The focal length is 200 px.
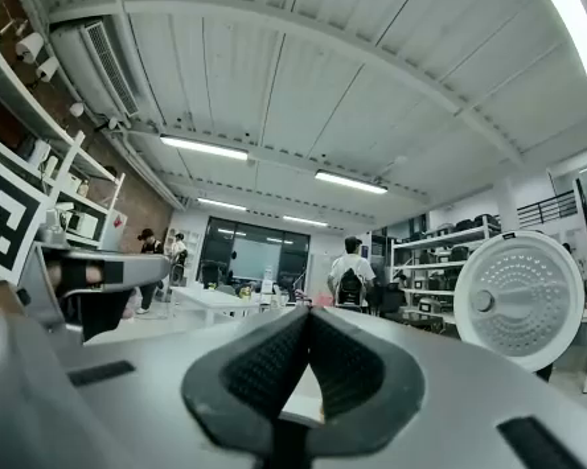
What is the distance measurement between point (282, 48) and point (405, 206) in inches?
157.67

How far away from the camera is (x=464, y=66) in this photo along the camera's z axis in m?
0.997

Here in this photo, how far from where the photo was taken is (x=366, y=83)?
151.6cm

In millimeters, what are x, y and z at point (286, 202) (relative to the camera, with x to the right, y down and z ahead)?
(-185, -776, 4854)

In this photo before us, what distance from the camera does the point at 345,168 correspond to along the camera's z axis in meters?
3.077

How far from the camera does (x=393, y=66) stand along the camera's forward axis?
3.668 ft

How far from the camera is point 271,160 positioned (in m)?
2.865

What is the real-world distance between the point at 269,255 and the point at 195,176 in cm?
269.0

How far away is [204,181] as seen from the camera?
4.431 meters

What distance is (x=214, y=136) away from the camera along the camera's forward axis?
2.714 meters

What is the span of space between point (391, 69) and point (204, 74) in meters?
1.854

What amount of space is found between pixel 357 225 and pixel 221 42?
450.8cm

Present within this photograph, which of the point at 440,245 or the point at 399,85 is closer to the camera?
the point at 399,85

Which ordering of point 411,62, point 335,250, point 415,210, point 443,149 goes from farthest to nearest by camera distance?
point 335,250, point 415,210, point 443,149, point 411,62

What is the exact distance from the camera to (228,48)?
4.390 ft

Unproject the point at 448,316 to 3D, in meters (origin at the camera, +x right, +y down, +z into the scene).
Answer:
(2.219, 1.264, 2.356)

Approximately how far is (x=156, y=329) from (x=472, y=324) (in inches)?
135.68

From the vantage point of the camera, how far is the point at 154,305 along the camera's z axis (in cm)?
355.2

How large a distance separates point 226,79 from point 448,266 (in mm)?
3790

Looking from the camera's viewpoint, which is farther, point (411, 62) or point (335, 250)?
point (335, 250)

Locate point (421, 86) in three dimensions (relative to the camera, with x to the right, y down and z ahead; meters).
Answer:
(1.066, -1.236, 1.211)

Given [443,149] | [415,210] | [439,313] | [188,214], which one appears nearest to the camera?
[443,149]

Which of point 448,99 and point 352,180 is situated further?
point 352,180
